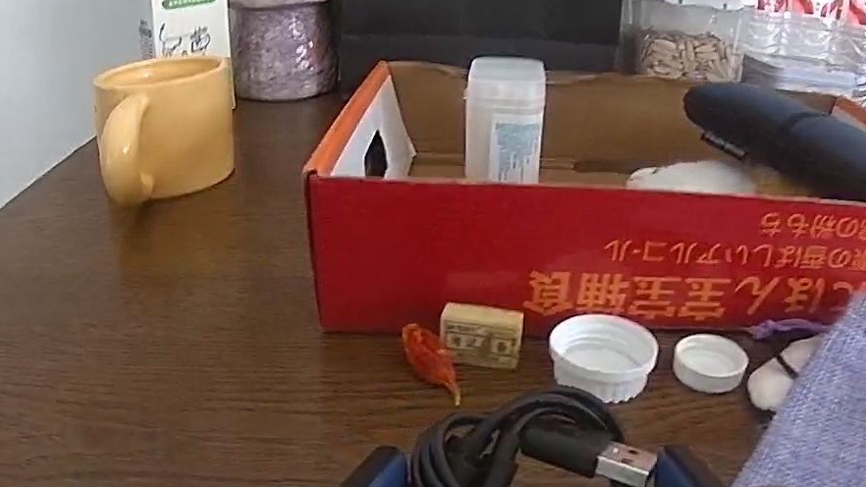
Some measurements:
> If a list named the small yellow block at pixel 481,337 as the compact one and the yellow mug as the bulky one, would the list contain an error?
no
> Ranking the objects by how close they appear to the image's bottom edge, closest first, does the yellow mug rank above the small yellow block at pixel 481,337?
no
> If you cut the picture in two and binned the half with the yellow mug, which half, right or left, did you bin?
left
> When shrinking the frame from the left edge only, which survives the crop longest, the yellow mug or the small yellow block at pixel 481,337?
the small yellow block
> If a robot planned a grasp for the yellow mug assuming it was the size of the small yellow block at pixel 481,337, would it overestimate or underestimate the object's width?
underestimate
